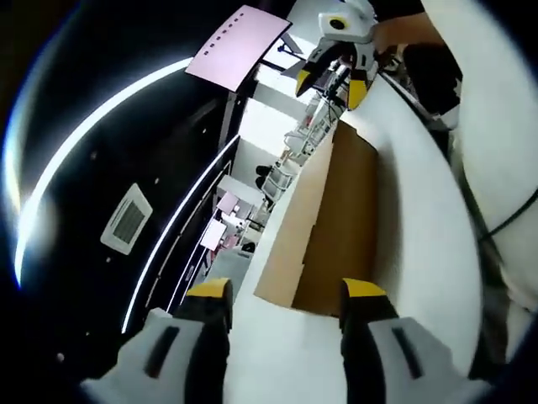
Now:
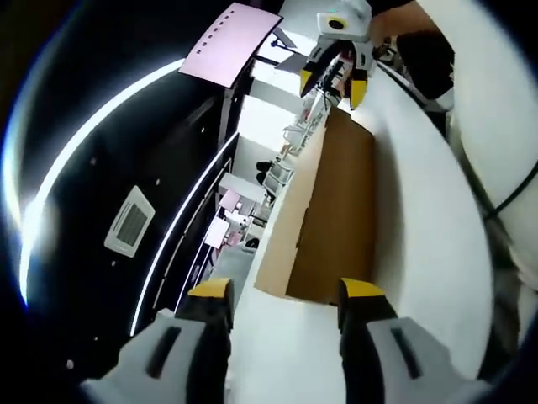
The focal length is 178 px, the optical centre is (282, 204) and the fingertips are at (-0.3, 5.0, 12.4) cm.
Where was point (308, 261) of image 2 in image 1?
[312, 271]
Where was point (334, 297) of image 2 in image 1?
[336, 309]
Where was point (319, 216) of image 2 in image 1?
[325, 224]
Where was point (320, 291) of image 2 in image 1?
[322, 302]
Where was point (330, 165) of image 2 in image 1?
[337, 178]
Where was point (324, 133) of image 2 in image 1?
[332, 147]
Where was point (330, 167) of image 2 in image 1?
[337, 180]
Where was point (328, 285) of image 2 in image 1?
[330, 296]
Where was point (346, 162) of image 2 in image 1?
[351, 177]
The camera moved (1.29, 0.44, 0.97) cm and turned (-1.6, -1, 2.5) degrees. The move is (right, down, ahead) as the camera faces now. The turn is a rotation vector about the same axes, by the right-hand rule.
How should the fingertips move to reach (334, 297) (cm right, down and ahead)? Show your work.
Same point in image 1: (336, 309)
Lens distortion: too large to triangulate
Depth by eye ≈ 13.6 cm
Right of the camera ≈ 4.7 cm
Down from the camera ≈ 8.2 cm
Offset = (right, down, depth) - fingertips = (4.7, 8.2, 13.6) - (-0.3, 5.0, 12.4) = (5.0, 3.2, 1.2) cm
Between the fingers? no
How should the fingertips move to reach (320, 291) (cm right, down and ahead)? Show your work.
Same point in image 1: (322, 302)
Lens distortion: too large to triangulate
Depth by eye ≈ 13.4 cm
Right of the camera ≈ 3.2 cm
Down from the camera ≈ 7.3 cm
Offset = (right, down, depth) - fingertips = (3.2, 7.3, 13.4) - (-0.3, 5.0, 12.4) = (3.5, 2.3, 1.0) cm
Between the fingers? no
